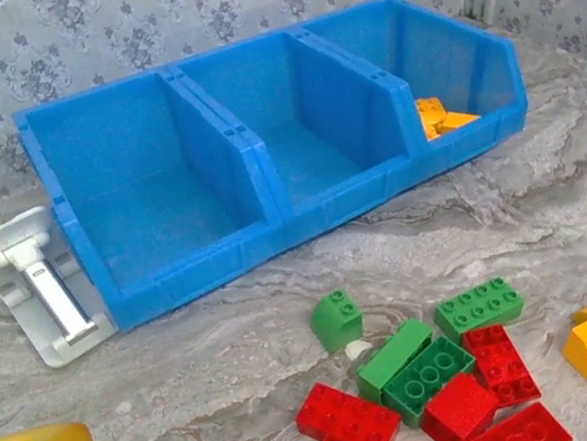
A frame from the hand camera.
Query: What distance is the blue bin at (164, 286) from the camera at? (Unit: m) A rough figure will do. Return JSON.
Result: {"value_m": 0.41}
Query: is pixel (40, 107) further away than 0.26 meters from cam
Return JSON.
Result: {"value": true}
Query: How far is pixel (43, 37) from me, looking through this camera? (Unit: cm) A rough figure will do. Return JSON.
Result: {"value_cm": 58}
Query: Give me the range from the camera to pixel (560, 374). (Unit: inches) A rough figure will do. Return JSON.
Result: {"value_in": 14}
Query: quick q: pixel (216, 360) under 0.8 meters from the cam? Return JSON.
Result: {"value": true}
